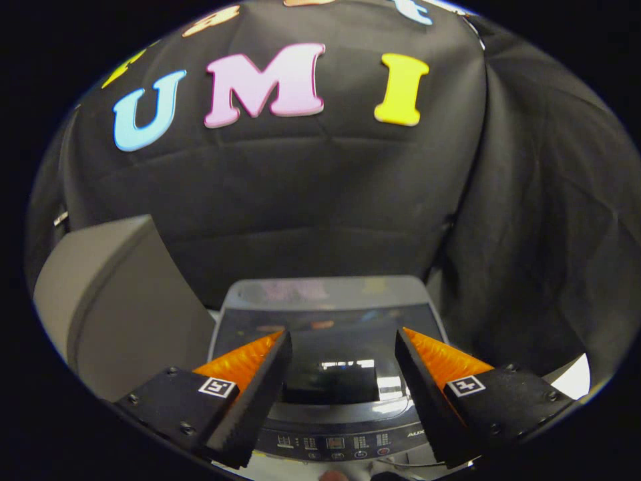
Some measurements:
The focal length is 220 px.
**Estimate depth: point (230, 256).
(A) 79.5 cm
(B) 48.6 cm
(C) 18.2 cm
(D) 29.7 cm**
(A) 79.5 cm

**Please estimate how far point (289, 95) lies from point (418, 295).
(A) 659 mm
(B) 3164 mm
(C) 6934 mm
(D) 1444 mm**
(A) 659 mm

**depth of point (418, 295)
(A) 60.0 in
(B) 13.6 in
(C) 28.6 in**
(B) 13.6 in

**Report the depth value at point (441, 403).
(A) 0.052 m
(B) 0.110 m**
(A) 0.052 m

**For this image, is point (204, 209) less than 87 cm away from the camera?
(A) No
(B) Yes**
(B) Yes

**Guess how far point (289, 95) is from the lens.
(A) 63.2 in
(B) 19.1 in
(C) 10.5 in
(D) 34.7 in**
(B) 19.1 in

